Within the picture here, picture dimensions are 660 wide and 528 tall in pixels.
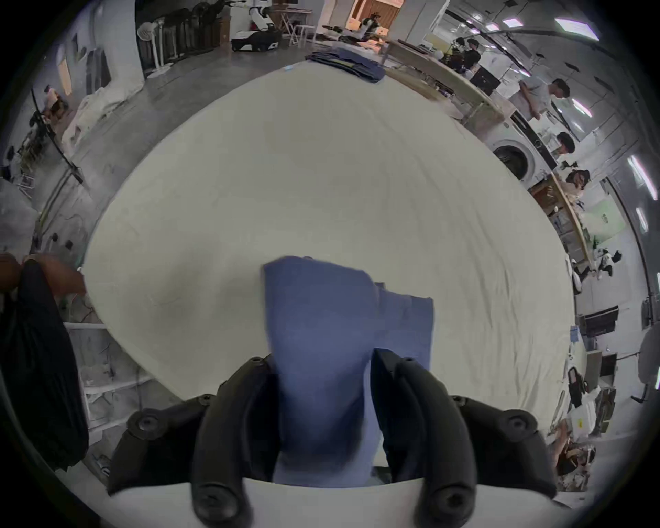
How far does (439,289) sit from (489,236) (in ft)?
0.795

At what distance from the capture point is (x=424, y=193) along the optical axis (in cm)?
32.4

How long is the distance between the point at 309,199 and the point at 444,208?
0.258 meters

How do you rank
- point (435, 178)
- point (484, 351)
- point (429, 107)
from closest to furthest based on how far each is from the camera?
point (484, 351), point (435, 178), point (429, 107)

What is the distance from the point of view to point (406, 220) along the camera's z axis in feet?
0.951

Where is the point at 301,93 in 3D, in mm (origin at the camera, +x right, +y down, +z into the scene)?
(-67, -403, 343)

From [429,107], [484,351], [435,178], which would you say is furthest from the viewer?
[429,107]

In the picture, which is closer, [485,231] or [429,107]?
[485,231]

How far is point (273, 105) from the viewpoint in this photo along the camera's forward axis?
1.022 feet

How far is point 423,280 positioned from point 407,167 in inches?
8.90

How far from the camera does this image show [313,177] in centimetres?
28.0

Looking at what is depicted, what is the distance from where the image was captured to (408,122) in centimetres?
41.6

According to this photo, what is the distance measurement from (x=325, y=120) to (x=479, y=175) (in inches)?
19.18

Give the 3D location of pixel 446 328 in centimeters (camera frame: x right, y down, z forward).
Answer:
(17.7, 9.8, 25.4)

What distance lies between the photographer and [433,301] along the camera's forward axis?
263 millimetres

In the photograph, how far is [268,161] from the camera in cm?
27.3

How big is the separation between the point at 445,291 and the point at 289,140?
1.183 feet

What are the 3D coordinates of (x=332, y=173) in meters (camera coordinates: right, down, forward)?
(0.003, -0.144, 0.289)

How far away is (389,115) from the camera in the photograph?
0.398 m

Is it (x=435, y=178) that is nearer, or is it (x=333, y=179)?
(x=333, y=179)

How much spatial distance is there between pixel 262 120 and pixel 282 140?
0.079m

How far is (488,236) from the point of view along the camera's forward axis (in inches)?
13.87
